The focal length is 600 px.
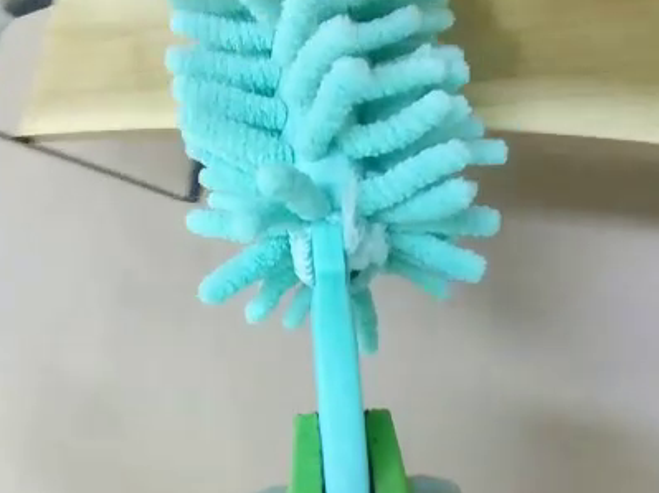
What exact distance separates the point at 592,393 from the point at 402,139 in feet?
0.71

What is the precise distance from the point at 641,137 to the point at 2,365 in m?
0.57

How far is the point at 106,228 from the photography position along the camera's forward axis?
47.6 centimetres

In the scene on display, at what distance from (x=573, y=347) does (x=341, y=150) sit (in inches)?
8.39

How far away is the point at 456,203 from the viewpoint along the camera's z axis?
0.475ft

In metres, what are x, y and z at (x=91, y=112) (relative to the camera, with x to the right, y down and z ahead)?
(-0.111, -0.065, 0.265)

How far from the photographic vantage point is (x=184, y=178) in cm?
44.3

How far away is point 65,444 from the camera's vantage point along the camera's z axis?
1.519 feet

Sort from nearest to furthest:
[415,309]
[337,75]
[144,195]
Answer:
1. [337,75]
2. [415,309]
3. [144,195]

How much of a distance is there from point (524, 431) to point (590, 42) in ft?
0.70

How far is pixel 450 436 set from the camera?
0.32 metres

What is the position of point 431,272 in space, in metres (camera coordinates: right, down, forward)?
(0.027, 0.007, 0.158)

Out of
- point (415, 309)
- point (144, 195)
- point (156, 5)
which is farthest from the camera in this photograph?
point (144, 195)

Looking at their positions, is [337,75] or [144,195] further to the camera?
[144,195]

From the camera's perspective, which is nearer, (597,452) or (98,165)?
(597,452)

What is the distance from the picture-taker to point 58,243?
19.87 inches

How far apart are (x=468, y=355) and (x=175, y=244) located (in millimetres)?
230

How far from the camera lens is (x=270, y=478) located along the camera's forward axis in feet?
1.21

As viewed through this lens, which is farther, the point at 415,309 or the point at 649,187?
the point at 415,309

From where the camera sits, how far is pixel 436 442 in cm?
32.4

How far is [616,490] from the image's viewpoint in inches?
10.78

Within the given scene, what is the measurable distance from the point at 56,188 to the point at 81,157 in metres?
0.04

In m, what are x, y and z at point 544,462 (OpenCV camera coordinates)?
(0.118, 0.114, 0.295)
